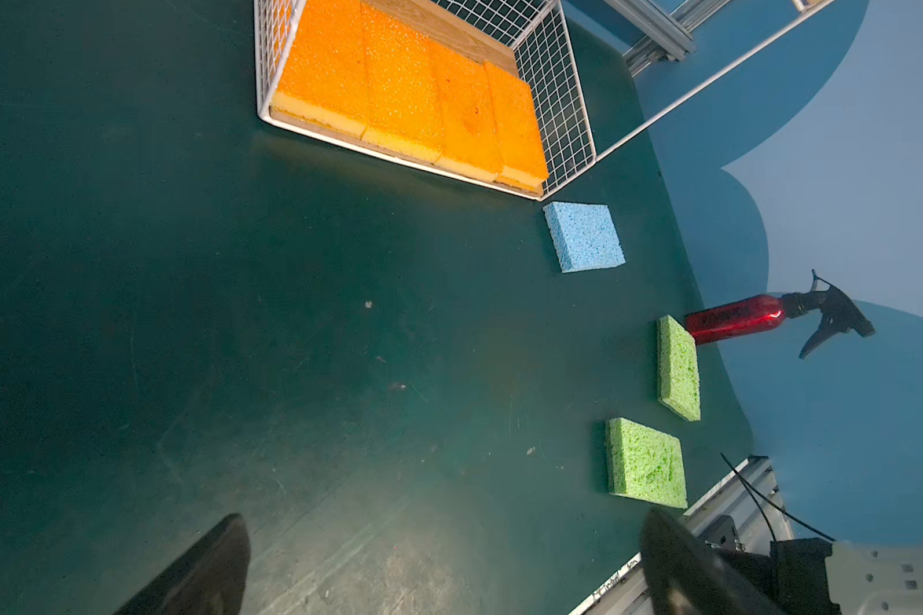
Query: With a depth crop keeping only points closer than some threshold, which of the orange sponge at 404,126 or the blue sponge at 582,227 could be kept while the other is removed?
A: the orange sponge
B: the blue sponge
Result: A
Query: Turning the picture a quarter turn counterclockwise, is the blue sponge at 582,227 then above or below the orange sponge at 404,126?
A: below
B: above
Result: B
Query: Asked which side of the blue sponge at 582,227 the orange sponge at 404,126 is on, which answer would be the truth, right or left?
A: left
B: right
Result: A
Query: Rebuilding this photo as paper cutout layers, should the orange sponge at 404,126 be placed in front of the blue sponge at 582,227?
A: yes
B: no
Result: A
